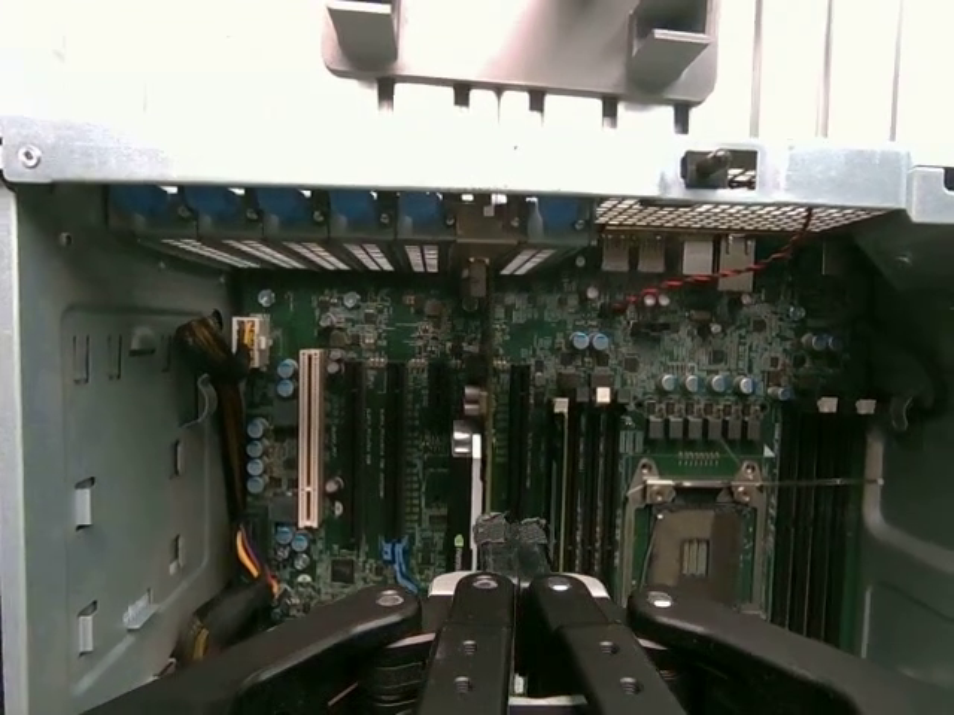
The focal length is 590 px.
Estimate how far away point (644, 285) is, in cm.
29.9
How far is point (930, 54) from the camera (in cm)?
32.1
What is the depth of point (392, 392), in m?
0.29
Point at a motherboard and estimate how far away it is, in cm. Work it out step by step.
Pixel: (623, 395)
Opposite edges: (246, 430), (779, 425)
Size in pixels = sqrt((779 - 246)**2 + (430 - 425)**2) = 533 px
Real size ~ 27.3 cm
Depth = focal length * real size / size in pixels = 590 * 27.3 / 533 = 30.2 cm
